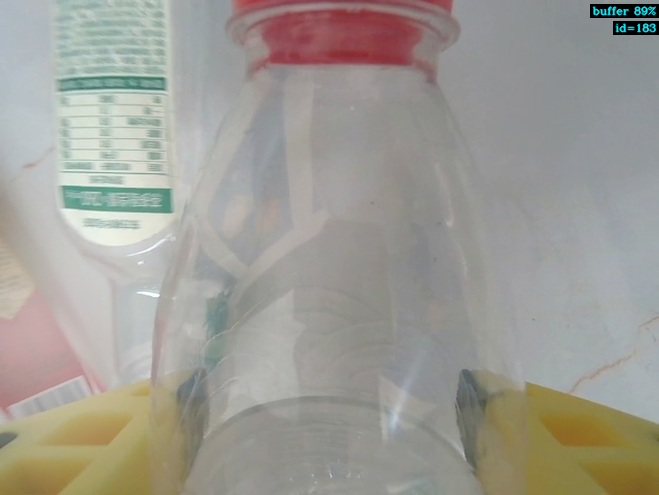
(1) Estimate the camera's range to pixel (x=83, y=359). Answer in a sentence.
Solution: Pixel (x=83, y=359) sits about 20.0 cm away.
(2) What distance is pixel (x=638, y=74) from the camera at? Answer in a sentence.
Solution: That's 14.0 cm.
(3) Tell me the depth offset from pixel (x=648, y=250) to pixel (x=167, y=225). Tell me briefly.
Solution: Just about -2.4 cm.
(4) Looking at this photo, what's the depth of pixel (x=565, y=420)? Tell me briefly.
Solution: Depth: 7.2 cm.
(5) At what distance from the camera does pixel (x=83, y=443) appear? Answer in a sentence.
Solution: I'd say 7.1 cm.
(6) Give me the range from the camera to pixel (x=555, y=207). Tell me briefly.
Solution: Looks like 14.8 cm.
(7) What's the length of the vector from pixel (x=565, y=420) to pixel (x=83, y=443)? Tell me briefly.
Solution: About 8.6 cm, straight-line.
